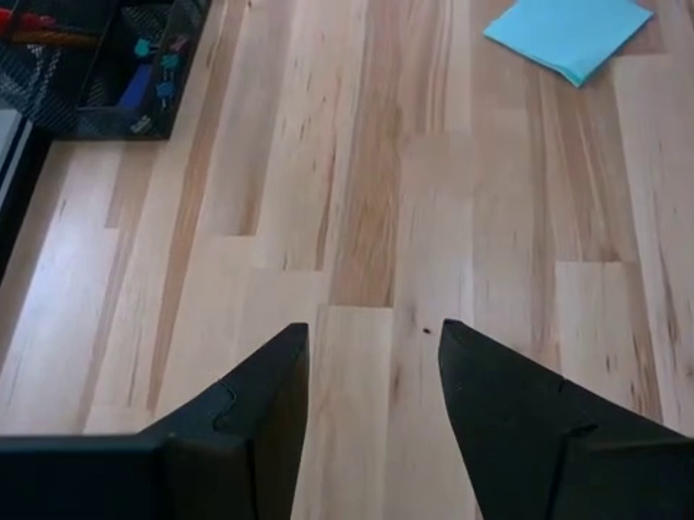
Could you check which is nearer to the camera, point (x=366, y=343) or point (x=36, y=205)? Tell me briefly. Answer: Depth-wise, of point (x=366, y=343) and point (x=36, y=205), the nearer is point (x=366, y=343).
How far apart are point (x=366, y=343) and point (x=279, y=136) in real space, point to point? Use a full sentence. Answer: The vector from point (x=366, y=343) to point (x=279, y=136) has a length of 15.8 cm.
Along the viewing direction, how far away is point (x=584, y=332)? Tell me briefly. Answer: The z-distance from the camera to point (x=584, y=332) is 24.6 cm.
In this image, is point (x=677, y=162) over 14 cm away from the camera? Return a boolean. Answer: True
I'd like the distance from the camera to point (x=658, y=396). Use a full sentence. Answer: From the look of it, point (x=658, y=396) is 23.0 cm from the camera.
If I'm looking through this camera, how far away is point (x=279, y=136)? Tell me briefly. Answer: Point (x=279, y=136) lies at roughly 32.6 cm from the camera.
